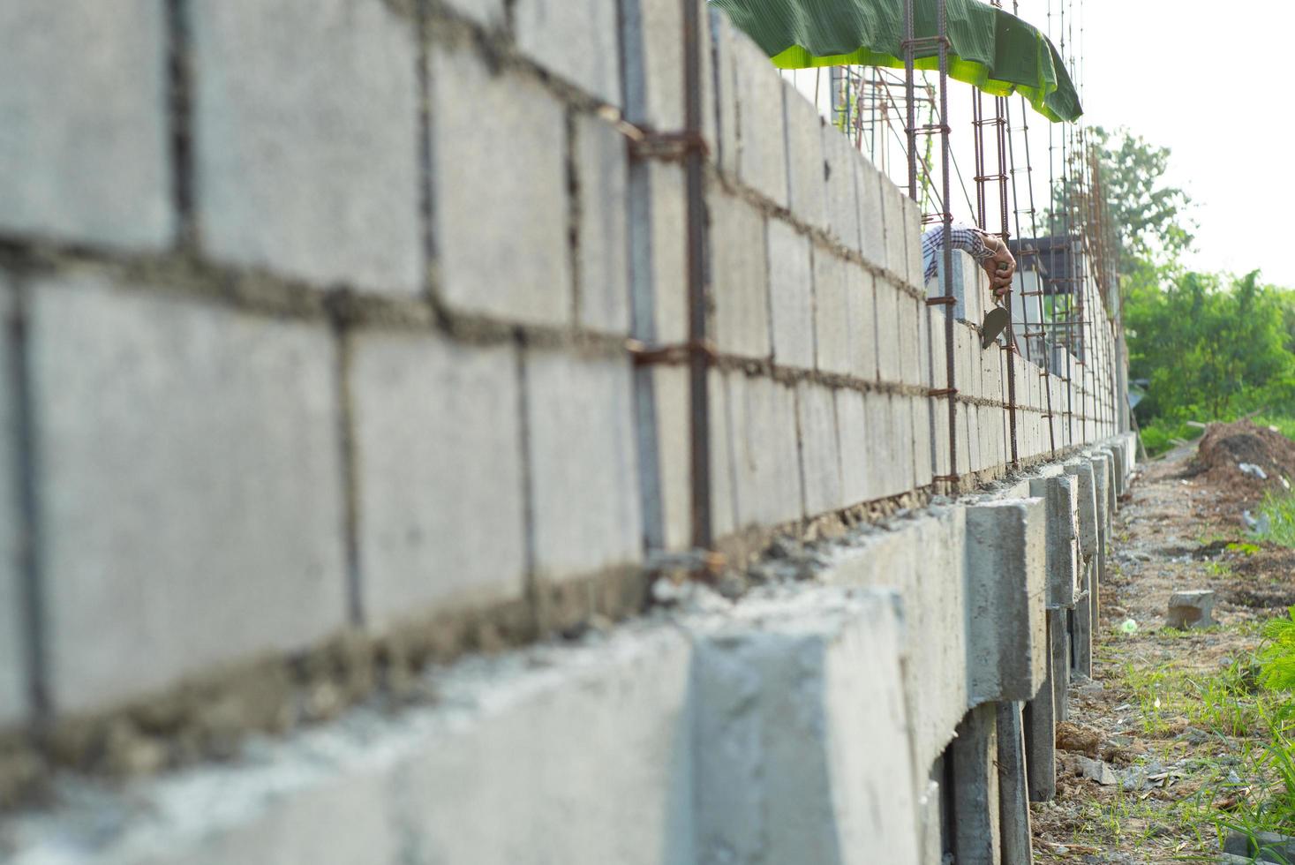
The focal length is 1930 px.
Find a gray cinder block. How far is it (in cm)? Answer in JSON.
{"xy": [180, 485], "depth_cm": 97.0}
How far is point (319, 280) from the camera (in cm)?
101.9
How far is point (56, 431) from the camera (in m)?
0.944
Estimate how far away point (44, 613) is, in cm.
94.1
